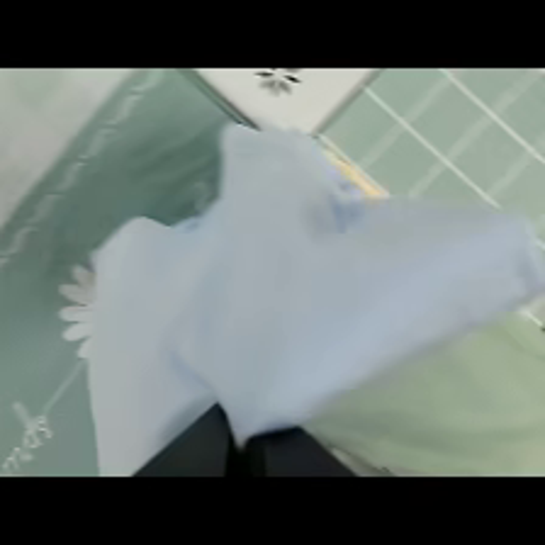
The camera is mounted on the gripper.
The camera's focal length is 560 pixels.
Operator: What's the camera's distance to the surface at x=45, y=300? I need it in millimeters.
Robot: 525 mm
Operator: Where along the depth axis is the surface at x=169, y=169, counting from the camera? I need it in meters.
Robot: 0.509 m
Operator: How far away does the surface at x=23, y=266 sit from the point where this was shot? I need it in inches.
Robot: 20.6 in
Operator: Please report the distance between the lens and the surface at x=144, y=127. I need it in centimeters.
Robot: 50.8 cm
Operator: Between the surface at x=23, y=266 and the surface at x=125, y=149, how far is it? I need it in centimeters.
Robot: 14.5 cm
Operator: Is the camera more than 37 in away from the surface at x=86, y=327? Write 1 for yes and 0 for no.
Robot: 0
